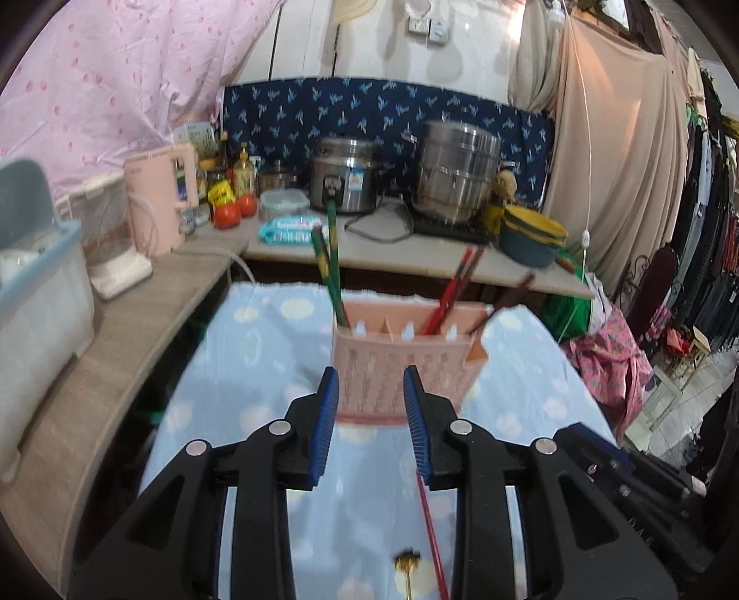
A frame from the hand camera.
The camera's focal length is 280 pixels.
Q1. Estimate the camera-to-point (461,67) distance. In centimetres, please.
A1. About 90.5 centimeters.

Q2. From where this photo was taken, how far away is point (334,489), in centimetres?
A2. It's roughly 25.6 centimeters from the lens.

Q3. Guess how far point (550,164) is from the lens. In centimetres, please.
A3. That's 94.8 centimeters.

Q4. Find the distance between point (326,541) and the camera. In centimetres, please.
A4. Approximately 20.3 centimeters.

